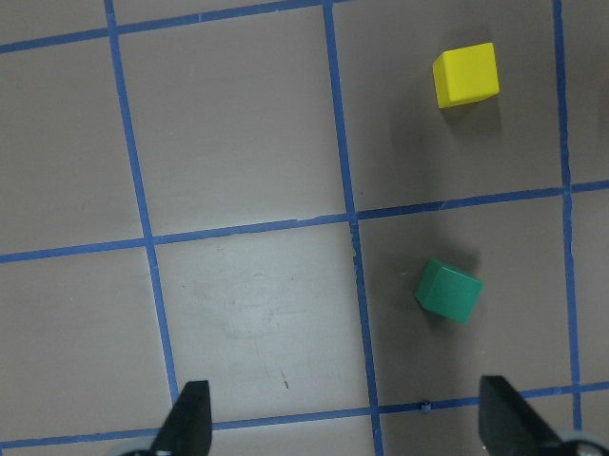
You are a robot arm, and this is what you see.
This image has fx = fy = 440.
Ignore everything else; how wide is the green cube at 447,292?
about 6.0 cm
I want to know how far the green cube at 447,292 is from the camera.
about 46.2 cm
